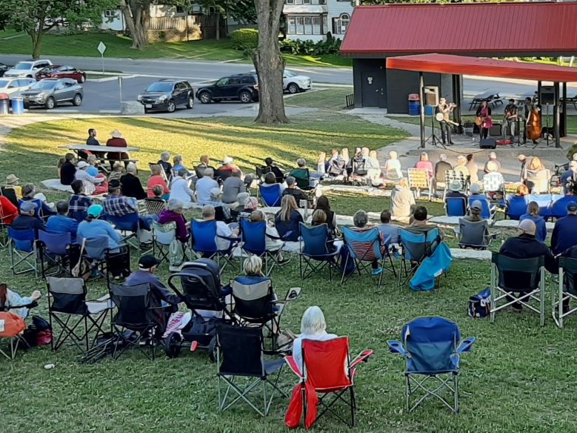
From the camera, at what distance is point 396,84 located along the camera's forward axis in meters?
38.4

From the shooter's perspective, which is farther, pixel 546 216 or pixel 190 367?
pixel 546 216

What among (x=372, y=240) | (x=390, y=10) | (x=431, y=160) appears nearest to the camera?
(x=372, y=240)

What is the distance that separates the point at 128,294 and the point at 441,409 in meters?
3.17

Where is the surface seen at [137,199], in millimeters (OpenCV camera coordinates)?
(-2390, -267, 17759)

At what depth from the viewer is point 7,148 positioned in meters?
27.2

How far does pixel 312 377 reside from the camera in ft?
27.9

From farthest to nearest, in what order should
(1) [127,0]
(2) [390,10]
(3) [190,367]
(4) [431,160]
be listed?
(1) [127,0] > (2) [390,10] > (4) [431,160] > (3) [190,367]

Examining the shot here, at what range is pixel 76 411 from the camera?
917 cm

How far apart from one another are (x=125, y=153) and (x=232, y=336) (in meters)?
15.6

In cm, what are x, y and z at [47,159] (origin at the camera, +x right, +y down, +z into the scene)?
(-549, -130, 2573)

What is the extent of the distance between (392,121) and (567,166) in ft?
48.2

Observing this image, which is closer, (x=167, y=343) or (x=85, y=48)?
(x=167, y=343)

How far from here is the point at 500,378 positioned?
9.65 meters

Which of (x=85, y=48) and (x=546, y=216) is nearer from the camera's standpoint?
(x=546, y=216)

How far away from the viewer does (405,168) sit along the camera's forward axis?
2444 centimetres

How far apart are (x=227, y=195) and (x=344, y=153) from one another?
15.4 ft

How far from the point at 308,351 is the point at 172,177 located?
38.5 ft

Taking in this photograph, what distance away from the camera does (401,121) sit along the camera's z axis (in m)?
35.5

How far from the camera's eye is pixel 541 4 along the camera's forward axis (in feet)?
118

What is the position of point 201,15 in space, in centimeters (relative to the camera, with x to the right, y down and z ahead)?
(-624, -1453, 7969)

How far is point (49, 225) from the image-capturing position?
45.7 ft

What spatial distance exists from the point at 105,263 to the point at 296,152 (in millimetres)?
14261
